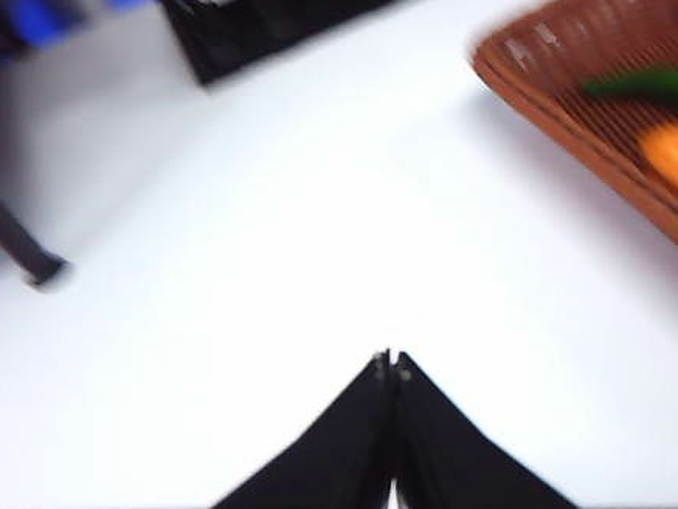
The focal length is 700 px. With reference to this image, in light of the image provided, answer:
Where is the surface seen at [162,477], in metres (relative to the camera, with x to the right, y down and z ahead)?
(-0.089, 0.113, 0.371)

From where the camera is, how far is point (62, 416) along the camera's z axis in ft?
1.368

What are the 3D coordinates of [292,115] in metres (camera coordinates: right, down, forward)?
(-0.035, -0.106, 0.536)

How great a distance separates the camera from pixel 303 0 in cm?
60.8

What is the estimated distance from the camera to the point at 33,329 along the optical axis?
47.0 cm

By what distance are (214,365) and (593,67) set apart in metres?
0.306

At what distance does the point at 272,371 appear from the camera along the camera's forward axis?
0.391 metres

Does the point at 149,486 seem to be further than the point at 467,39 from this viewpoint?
No

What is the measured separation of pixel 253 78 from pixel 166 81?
0.087 m

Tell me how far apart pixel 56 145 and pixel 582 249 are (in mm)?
439

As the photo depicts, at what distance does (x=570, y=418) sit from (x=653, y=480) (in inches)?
1.70

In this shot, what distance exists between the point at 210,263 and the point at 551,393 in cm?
23.2

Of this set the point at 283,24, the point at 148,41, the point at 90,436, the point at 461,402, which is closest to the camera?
the point at 461,402

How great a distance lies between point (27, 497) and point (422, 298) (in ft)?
0.764

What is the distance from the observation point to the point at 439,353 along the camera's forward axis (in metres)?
0.365

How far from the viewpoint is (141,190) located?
0.532 m

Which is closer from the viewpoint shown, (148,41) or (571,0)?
(571,0)

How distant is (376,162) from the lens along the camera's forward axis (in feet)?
1.556

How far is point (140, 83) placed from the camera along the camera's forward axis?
0.632 meters

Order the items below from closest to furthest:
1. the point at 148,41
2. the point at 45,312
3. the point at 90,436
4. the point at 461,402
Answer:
the point at 461,402 → the point at 90,436 → the point at 45,312 → the point at 148,41

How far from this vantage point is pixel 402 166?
46.5cm

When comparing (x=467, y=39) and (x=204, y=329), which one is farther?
(x=467, y=39)

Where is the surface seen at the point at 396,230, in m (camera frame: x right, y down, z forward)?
(0.035, -0.015, 0.429)
